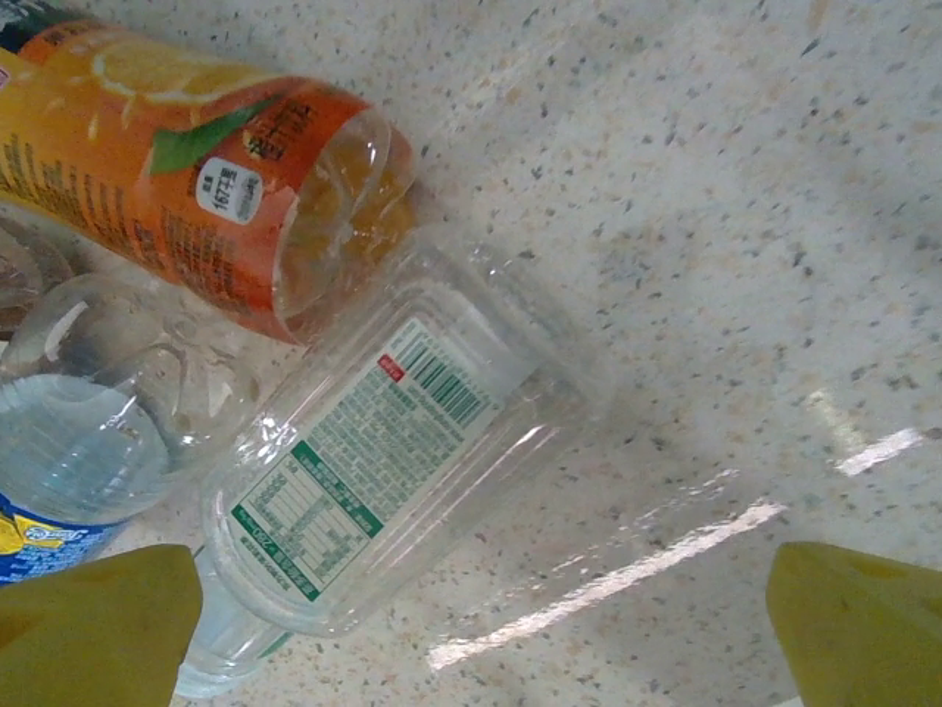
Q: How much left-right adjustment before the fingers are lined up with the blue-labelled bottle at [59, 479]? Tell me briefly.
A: Probably 116 mm left.
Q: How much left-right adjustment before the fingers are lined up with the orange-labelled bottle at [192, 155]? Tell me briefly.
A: Probably 61 mm left.
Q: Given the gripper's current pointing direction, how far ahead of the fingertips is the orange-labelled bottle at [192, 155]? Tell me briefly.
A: 59 mm or so.
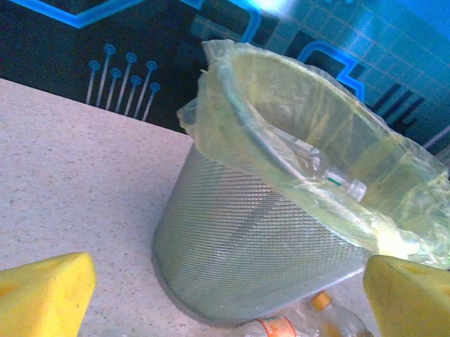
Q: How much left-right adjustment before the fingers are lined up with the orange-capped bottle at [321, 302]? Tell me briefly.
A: Probably 145 mm right.
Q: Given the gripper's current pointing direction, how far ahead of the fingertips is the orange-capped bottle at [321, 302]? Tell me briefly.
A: 217 mm or so.
